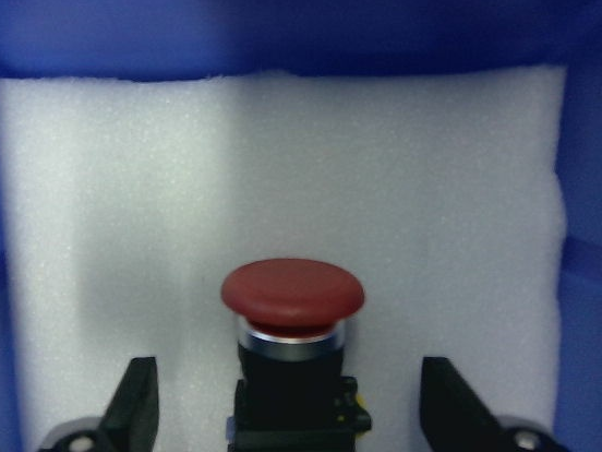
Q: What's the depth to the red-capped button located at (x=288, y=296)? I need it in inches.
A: 5.1 in.
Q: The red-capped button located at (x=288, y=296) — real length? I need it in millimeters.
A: close to 38 mm
